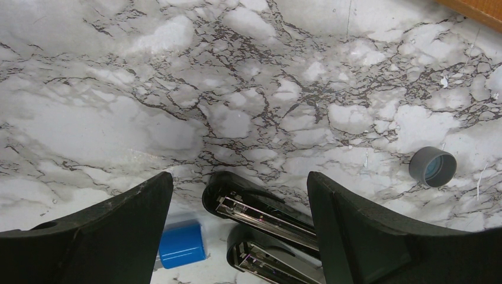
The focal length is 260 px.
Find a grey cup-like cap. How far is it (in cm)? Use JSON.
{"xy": [433, 164], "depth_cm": 22.5}
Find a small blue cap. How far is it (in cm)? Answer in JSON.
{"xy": [182, 245], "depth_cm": 18.6}
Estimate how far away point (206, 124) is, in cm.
18.4
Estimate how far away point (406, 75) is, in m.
0.198
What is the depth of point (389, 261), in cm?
6.6
